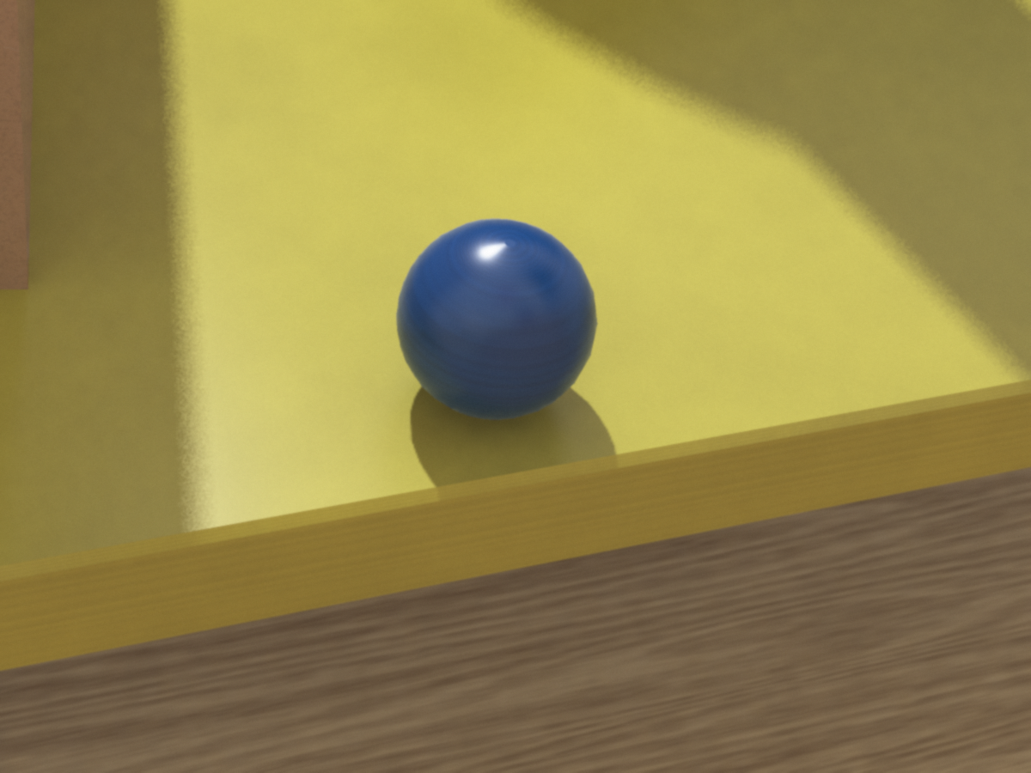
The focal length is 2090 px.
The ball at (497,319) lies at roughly 39.4 centimeters from the camera.
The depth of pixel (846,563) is 168.1 centimeters.
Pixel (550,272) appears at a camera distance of 39.9 centimeters.
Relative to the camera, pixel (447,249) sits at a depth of 40.3 centimeters.
